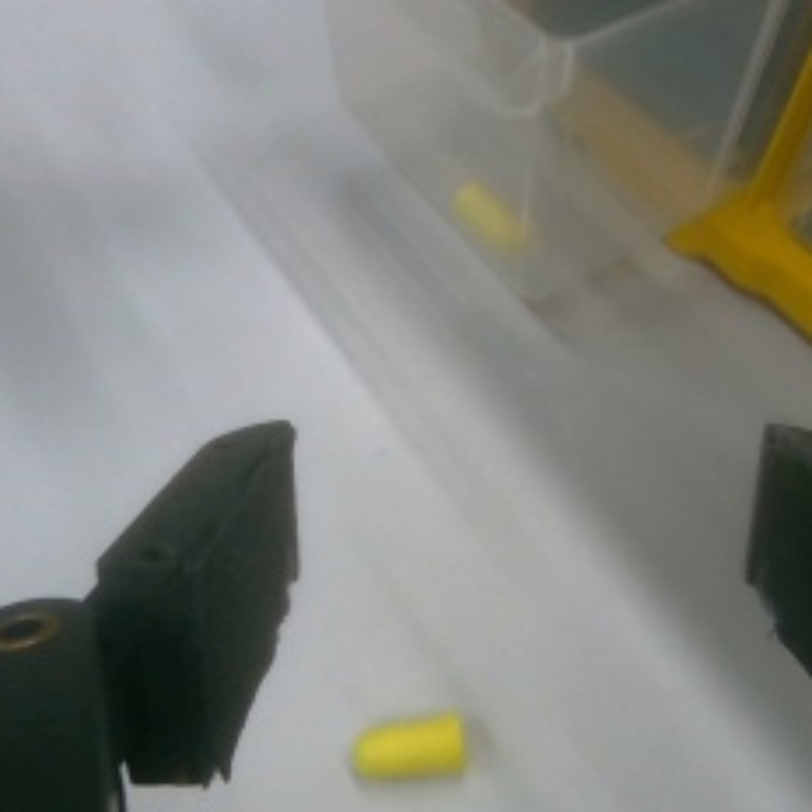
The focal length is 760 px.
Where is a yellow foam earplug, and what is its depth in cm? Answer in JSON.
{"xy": [411, 747], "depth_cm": 16.5}
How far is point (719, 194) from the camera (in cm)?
23.0
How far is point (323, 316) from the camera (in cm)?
24.4
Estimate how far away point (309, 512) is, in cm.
20.7
